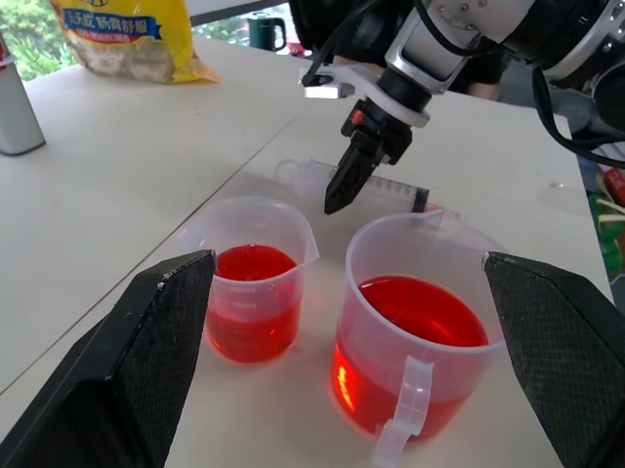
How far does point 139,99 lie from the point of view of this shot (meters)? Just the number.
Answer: 0.535
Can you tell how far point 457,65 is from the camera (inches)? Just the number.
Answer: 11.1
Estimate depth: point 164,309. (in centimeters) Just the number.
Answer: 7.0
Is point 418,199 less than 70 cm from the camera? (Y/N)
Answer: Y
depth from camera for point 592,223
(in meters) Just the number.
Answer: 0.409
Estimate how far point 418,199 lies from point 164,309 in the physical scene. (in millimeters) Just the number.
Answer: 316
